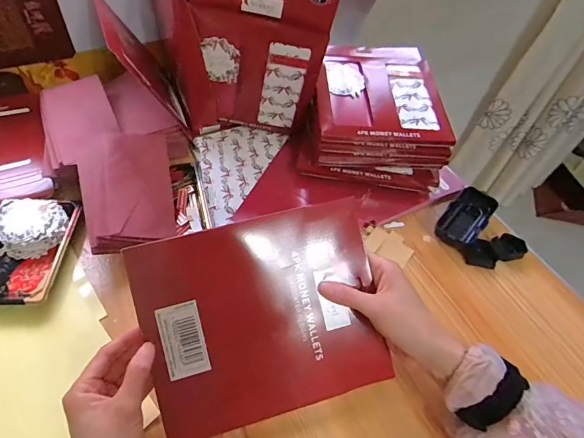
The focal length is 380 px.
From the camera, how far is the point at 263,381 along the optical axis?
37.4cm

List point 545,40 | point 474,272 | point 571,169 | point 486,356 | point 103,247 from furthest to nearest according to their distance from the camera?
point 571,169 → point 545,40 → point 474,272 → point 103,247 → point 486,356

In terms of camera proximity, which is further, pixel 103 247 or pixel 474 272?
pixel 474 272

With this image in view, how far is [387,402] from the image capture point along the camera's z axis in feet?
1.361

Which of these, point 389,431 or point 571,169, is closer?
point 389,431

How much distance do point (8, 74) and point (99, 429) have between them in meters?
0.700

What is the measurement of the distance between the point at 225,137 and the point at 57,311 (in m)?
0.376

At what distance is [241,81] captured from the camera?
59.6cm

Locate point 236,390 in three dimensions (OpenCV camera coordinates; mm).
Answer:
(-55, 168, 368)

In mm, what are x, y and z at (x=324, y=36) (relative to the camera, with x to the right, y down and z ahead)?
(42, -249, 524)

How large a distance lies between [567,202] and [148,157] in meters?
1.870

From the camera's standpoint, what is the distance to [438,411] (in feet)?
1.337

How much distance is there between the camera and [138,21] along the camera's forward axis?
71.1cm

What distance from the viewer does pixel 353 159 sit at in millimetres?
574

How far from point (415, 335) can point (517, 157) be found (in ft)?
4.663

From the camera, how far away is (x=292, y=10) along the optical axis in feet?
1.669

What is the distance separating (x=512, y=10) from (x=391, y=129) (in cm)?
92.9

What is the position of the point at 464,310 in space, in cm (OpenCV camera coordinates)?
(21.1, 11.4, 49.0)

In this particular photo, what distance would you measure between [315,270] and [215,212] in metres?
0.208

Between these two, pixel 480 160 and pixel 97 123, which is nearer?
pixel 97 123

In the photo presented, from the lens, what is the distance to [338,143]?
0.560m

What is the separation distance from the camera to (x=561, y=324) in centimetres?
48.7

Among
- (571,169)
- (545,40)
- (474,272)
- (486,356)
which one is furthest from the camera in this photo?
(571,169)
